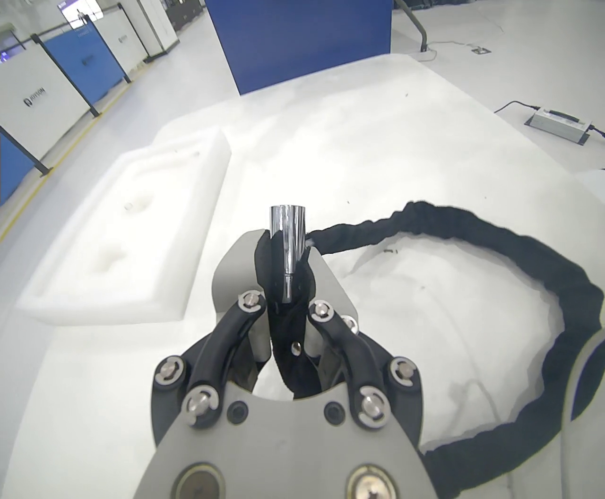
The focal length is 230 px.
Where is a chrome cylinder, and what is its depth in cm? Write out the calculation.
Pixel: (286, 220)
Endpoints: (287, 205), (287, 303)
Size in pixels = 303 - 205 = 98 px
Physical size ≈ 5.2 cm
Distance = focal length × physical size / size in pixels = 230 × 5.2 / 98 = 12.2 cm
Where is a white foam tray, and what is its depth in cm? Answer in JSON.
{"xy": [125, 259], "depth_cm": 24.3}
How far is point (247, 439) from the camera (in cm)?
5.5
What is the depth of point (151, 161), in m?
0.366
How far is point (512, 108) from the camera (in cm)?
119.3
